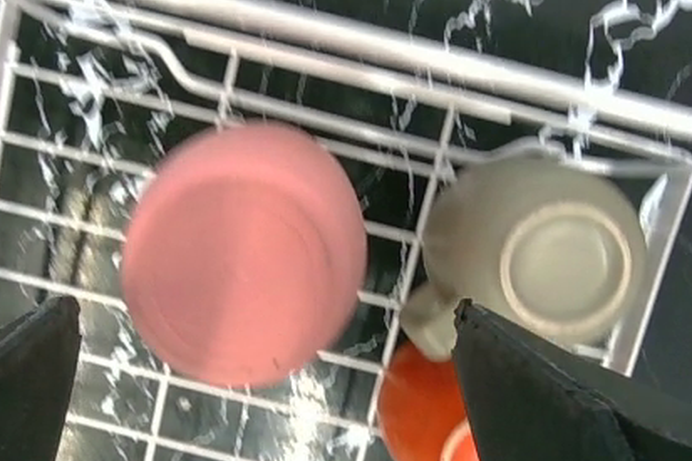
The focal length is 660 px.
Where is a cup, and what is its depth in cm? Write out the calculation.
Location: (533, 237)
Endpoints: (425, 263), (643, 240)
Size in the image = sqrt((643 - 425)^2 + (263 - 240)^2) = 219 px
Real size: about 7.0 cm
Distance from the camera = focal length * real size / size in the image = 660 * 7.0 / 219 = 21.1 cm
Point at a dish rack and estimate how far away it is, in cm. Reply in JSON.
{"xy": [138, 14], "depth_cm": 28.2}
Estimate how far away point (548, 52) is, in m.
0.28
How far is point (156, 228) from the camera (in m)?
0.15
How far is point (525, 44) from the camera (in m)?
0.28
